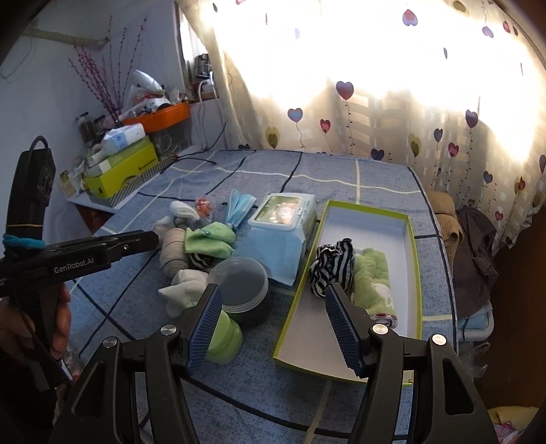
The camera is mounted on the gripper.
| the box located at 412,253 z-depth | 27 centimetres |
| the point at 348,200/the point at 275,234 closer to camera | the point at 275,234 |
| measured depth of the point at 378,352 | 6 centimetres |
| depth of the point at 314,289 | 26 centimetres |
